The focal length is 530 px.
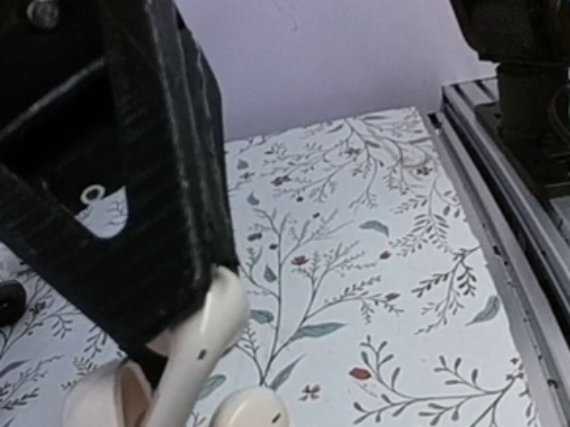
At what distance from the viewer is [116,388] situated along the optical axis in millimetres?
75

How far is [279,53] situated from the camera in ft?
2.03

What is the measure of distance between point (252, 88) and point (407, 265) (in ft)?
1.27

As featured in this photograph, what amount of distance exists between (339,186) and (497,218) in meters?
0.14

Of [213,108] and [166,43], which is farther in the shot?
[213,108]

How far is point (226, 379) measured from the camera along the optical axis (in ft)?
0.87

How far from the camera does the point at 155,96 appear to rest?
0.259ft

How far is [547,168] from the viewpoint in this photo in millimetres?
361

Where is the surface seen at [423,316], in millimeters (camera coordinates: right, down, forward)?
(73, 54, 271)

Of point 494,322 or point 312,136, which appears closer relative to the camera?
point 494,322

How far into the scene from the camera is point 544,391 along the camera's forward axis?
8.11 inches

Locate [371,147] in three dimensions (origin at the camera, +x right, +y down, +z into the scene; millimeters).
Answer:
(83, -62, 502)

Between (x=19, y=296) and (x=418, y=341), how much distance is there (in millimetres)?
297

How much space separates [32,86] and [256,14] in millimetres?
544

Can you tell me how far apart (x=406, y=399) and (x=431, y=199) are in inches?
7.57

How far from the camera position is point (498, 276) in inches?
11.38

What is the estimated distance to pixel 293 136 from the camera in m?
0.58

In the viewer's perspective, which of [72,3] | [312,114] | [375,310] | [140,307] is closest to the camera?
[140,307]

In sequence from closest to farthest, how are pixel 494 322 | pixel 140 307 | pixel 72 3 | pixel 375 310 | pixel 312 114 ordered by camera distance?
pixel 140 307, pixel 72 3, pixel 494 322, pixel 375 310, pixel 312 114

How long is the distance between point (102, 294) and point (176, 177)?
20 mm

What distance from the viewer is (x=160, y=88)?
7.9 centimetres

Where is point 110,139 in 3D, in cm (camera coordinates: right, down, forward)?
(-3.8, -1.6, 11.2)

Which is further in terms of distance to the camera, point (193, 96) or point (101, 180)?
point (101, 180)
